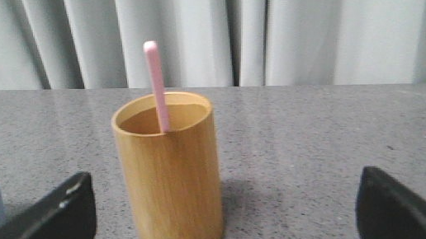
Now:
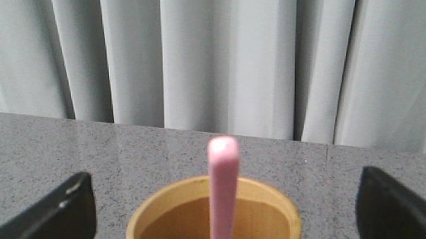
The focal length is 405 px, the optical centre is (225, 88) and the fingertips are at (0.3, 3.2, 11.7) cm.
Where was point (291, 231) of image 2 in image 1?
[207, 111]
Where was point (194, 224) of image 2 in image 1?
[153, 120]
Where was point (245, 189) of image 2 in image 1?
[182, 99]
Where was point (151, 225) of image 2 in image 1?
[127, 120]
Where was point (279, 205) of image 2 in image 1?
[201, 102]
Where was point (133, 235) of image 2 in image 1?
[115, 122]
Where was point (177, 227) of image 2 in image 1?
[144, 122]
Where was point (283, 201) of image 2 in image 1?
[203, 99]
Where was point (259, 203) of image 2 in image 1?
[191, 105]
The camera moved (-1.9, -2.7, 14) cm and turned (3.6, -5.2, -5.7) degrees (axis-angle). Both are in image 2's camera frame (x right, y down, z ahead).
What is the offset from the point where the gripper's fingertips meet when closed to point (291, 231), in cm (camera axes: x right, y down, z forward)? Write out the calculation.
Same point in image 1: (207, 111)
Lens distortion: small
Without the rotation = (207, 111) rotated by (-3.6, 5.2, 5.7) degrees = (240, 137)
Disparity in y = 137 - 231 = -94 px
Pixels from centre = 137 - 88 = 49 px
Depth = (focal length × move down - pixels from centre × move ahead) / disparity = (405 × (-2.7) - 49 × 14) / (-94) = (-1093.5 - 686) / (-94) = -1779.5 / (-94) = 18.9 cm
Right of the camera = (x - centre x) × depth / focal length = (291 - 225) × 18.9 / 405 = 3.1 cm
Down from the camera = (y - centre y) × depth / focal length = (231 - 88) × 18.9 / 405 = 6.7 cm
From the fingertips = (right, down, depth) - fingertips = (3.1, 6.7, 18.9) - (0.3, 3.2, 11.7) = (2.8, 3.5, 7.2) cm
Between the fingers? no
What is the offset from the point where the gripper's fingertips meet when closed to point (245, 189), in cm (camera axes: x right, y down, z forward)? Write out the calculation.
Same point in image 1: (182, 99)
Lens distortion: small
Without the rotation = (182, 99) rotated by (-3.6, 5.2, 5.7) degrees = (217, 122)
Disparity in y = 122 - 189 = -67 px
Pixels from centre = 122 - 88 = 34 px
Depth = (focal length × move down - pixels from centre × move ahead) / disparity = (405 × (-2.7) - 34 × 14) / (-67) = (-1093.5 - 476) / (-67) = -1569.5 / (-67) = 23.4 cm
Right of the camera = (x - centre x) × depth / focal length = (245 - 225) × 23.4 / 405 = 1.2 cm
Down from the camera = (y - centre y) × depth / focal length = (189 - 88) × 23.4 / 405 = 5.8 cm
From the fingertips = (right, down, depth) - fingertips = (1.2, 5.8, 23.4) - (0.3, 3.2, 11.7) = (0.9, 2.6, 11.7) cm
Between the fingers? no
